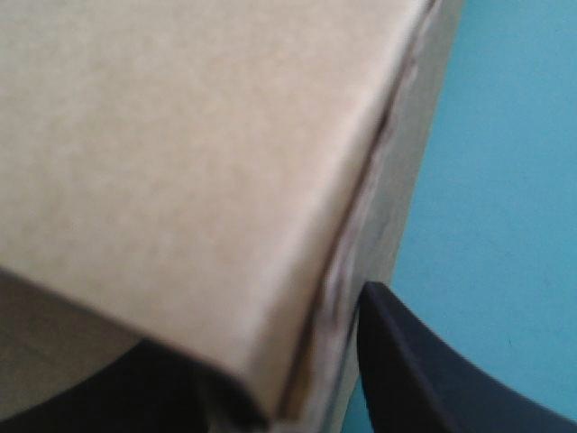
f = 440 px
Which is the closer of the two, the spot at (499, 277) or the spot at (527, 96)? the spot at (499, 277)
Depth estimate for the spot at (448, 403), please. Give it in millimeters. about 68 millimeters
what depth is the spot at (447, 329) at
Give it in millimeters. about 217 millimeters
Work out how far the spot at (185, 401) is from the camera's viewpoint. Give it in millimeters. about 80 millimeters
How far is the spot at (366, 416) from the spot at (527, 96), in millimeters? about 213 millimeters
